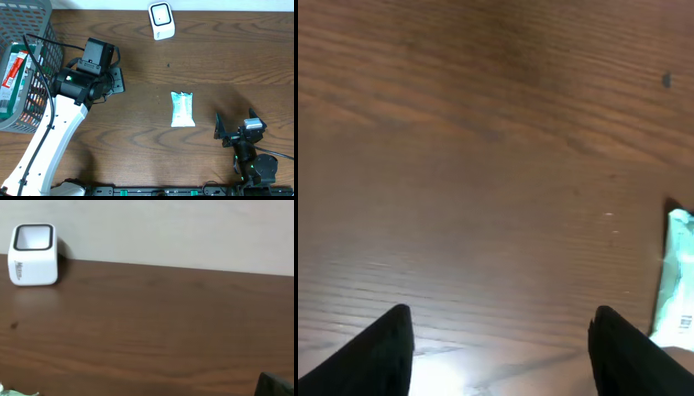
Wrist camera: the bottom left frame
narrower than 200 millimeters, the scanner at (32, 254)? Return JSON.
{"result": true}
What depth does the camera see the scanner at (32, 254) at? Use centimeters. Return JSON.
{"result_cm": 48.0}
